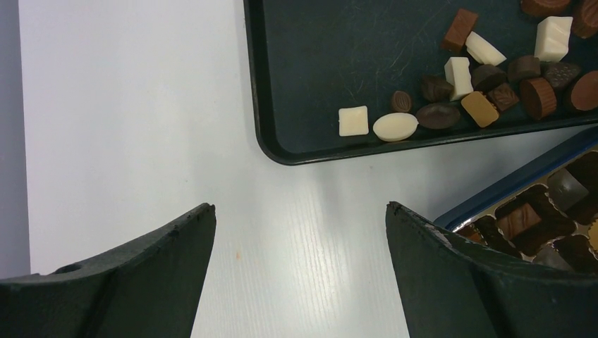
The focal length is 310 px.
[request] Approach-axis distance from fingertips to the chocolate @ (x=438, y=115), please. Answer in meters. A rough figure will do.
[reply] 0.13 meters
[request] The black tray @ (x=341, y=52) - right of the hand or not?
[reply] yes
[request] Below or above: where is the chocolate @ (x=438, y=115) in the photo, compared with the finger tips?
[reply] above
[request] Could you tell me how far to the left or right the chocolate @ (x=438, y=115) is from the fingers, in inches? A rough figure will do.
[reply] right 5 inches
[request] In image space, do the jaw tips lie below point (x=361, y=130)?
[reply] yes
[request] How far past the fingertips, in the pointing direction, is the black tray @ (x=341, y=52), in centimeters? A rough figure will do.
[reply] 22 centimeters
